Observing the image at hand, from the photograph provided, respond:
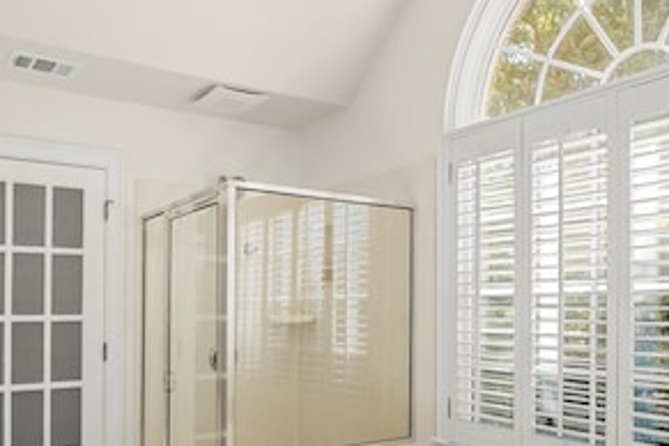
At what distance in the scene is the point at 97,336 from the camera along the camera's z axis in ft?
10.2

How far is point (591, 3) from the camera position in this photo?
2.65 m

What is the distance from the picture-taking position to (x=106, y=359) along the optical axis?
3.11 meters

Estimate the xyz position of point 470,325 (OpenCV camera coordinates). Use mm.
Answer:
(566, 450, 2693)

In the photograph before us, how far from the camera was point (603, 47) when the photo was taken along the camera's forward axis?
2.58m

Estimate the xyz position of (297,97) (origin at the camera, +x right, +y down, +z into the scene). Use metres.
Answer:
(-0.21, -0.63, 3.42)

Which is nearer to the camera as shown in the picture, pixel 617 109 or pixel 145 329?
pixel 617 109

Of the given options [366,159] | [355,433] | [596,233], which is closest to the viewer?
[596,233]

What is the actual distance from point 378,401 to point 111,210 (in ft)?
5.53

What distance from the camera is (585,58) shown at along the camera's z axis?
2.64m

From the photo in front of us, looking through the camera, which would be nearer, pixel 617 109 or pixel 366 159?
pixel 617 109

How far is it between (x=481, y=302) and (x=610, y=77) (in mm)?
947

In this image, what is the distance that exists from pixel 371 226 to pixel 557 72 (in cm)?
97

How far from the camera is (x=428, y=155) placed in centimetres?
303

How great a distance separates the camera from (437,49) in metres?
3.05

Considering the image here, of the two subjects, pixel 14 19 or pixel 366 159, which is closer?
pixel 14 19

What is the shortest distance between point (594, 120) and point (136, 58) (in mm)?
1929

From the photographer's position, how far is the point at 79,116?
323cm

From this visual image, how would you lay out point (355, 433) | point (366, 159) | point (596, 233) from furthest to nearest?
point (366, 159)
point (355, 433)
point (596, 233)

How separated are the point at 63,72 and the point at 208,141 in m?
0.89

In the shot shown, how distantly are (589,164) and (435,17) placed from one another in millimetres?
1116

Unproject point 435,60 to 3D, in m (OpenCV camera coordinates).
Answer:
(0.44, -0.71, 3.06)

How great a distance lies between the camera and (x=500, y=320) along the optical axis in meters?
2.58
